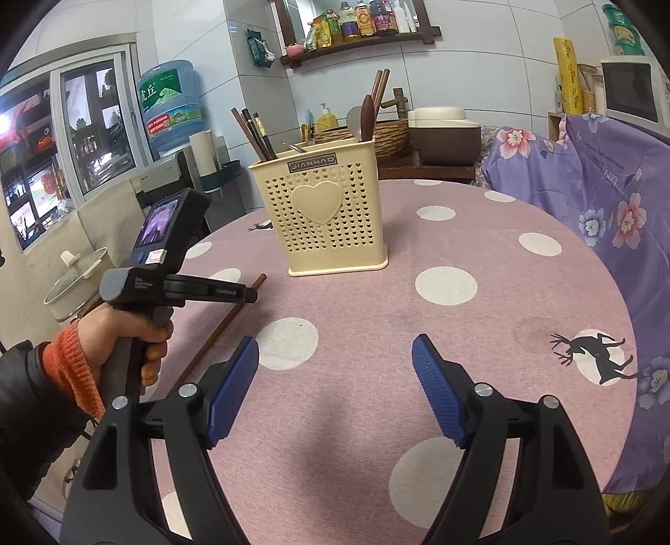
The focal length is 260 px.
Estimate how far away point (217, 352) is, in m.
0.25
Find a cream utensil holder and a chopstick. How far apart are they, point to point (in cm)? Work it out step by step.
Cream utensil holder: at (319, 195), depth ≈ 27.1 cm
Chopstick: at (235, 114), depth ≈ 27.1 cm
Difference in the image plane ≈ 16.4 cm
Depth difference = 27.1 − 27.1 = 0.0 cm
Total distance = √(difference in the image plane² + depth difference²) = √(16.4² + 0.0²) = 16.4 cm
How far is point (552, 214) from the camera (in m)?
0.53
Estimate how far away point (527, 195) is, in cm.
56.9
